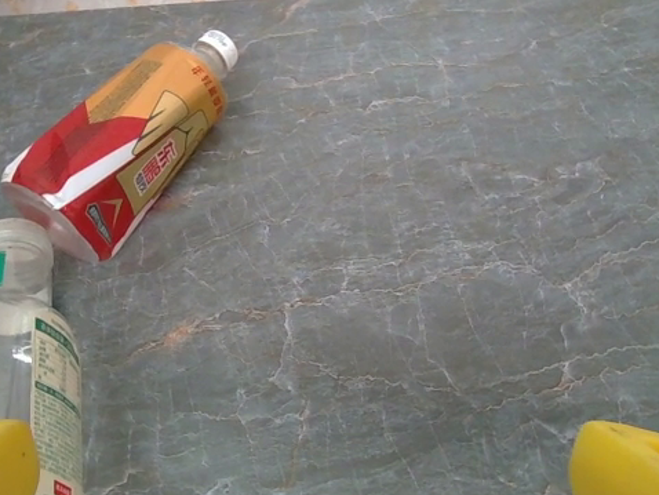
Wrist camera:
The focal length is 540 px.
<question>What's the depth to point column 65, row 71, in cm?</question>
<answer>Approx. 46.4 centimetres</answer>
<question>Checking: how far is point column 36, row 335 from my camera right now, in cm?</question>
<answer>Approx. 23.9 centimetres</answer>
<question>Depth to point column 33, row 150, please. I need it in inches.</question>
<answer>Approx. 11.7 inches</answer>
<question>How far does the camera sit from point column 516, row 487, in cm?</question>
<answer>Approx. 22.8 centimetres</answer>
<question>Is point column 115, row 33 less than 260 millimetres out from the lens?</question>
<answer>Nope</answer>
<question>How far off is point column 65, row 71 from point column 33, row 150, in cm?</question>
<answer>Approx. 20.6 centimetres</answer>
